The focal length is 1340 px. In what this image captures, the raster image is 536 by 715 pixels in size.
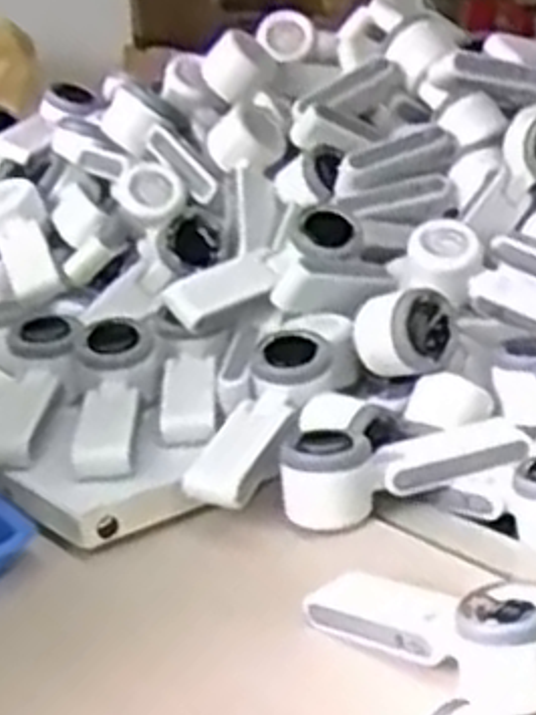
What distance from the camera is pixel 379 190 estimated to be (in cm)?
118.3

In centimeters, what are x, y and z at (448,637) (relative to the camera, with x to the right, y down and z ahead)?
(9.7, 15.1, 70.9)

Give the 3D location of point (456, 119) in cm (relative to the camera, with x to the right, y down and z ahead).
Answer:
(17.1, -21.2, 123.9)

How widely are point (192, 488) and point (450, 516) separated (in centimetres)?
17.4

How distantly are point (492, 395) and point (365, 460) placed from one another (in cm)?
14.3

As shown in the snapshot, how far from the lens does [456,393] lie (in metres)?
0.981

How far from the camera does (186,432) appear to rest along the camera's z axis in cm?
97.5

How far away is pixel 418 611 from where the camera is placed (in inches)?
28.47

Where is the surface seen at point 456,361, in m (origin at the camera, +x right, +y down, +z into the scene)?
(0.140, 0.003, 0.996)

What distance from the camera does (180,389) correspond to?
3.325ft

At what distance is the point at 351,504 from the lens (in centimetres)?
88.9

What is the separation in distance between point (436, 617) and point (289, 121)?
0.639 m

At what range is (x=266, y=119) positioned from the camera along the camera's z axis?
125.4 centimetres

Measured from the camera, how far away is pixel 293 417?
94.4 cm

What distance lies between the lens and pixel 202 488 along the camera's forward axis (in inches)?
35.14
